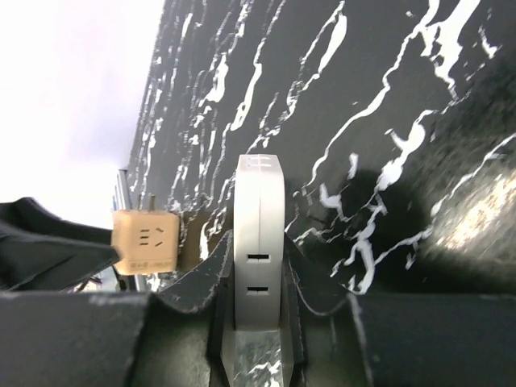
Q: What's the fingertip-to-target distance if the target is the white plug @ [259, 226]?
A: Around 4.6 cm.
